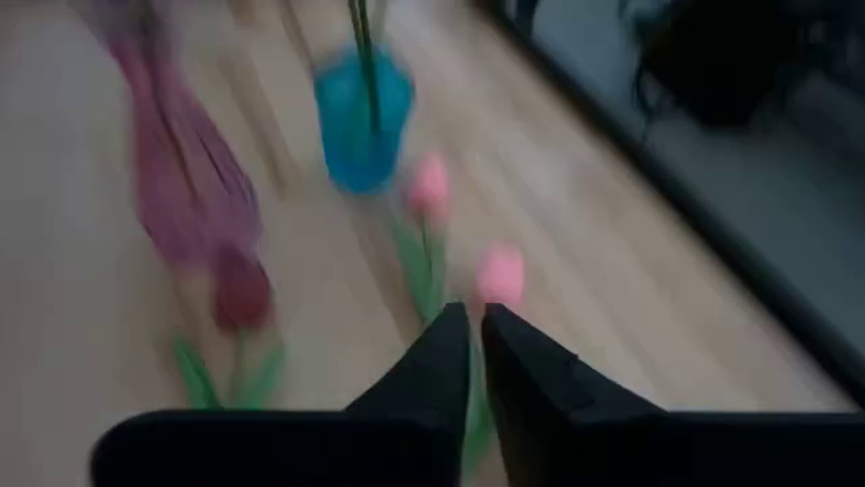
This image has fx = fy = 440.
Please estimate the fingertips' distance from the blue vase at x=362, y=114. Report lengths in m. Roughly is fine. 0.21 meters in a straight line.
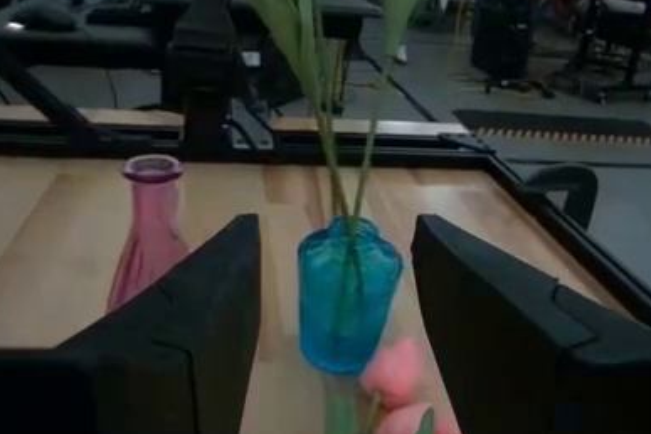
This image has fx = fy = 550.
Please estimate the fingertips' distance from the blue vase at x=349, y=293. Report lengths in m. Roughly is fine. 0.24 meters in a straight line.
